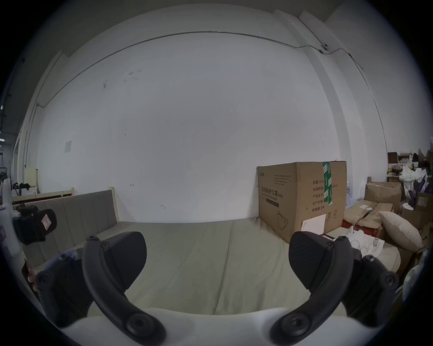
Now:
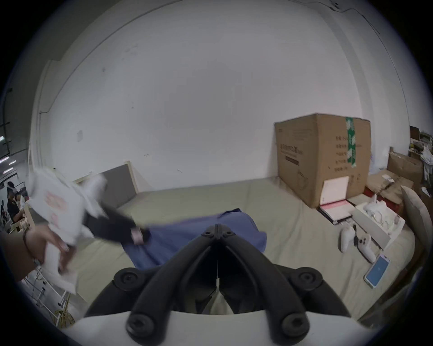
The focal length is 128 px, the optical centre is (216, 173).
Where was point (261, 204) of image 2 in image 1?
[243, 244]
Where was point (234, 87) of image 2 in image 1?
[223, 131]
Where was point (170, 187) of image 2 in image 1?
[151, 220]
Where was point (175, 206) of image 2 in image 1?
[158, 241]
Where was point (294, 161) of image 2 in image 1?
[274, 203]
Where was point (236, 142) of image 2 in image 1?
[221, 183]
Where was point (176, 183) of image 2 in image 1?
[158, 218]
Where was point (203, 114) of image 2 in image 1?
[191, 154]
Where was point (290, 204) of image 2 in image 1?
[270, 243]
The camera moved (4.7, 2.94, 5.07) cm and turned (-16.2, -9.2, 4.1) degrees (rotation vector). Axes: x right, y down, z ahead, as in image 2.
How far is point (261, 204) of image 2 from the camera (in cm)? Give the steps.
Match in image 1: (243, 244)
Lens distortion: too large to triangulate
Depth ≈ 70.7 cm
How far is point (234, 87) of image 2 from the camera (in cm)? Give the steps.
Match in image 1: (223, 131)
Lens distortion: too large to triangulate
Depth ≈ 95.2 cm
